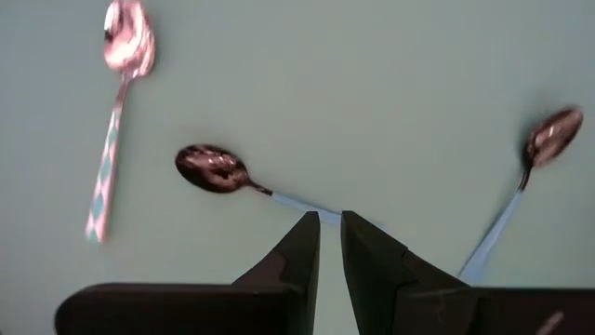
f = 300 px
The left-right offset of the teal handle at 105,169 with respect to the end effector is 170 mm to the left.
The fingertips would draw level with the teal handle at 105,169 after a forward move of 132 mm.
